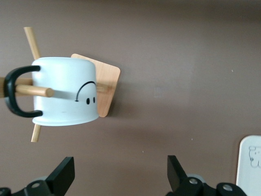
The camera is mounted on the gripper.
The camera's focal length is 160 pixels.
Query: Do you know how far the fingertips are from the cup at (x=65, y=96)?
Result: ~10.9 centimetres
